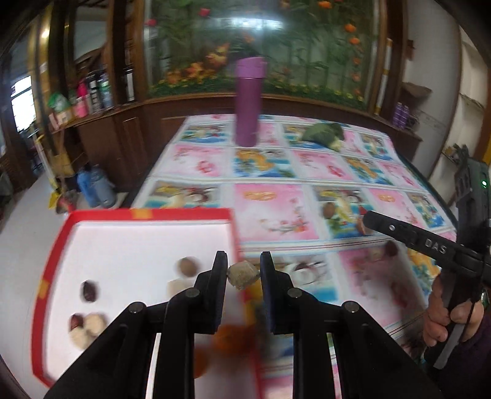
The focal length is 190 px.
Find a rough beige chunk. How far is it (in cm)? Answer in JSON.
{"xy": [242, 274], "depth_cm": 11.6}
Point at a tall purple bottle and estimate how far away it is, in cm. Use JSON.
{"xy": [248, 101], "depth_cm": 37.8}
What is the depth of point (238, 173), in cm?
36.5
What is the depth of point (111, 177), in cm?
134.1
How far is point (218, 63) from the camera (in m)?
0.986
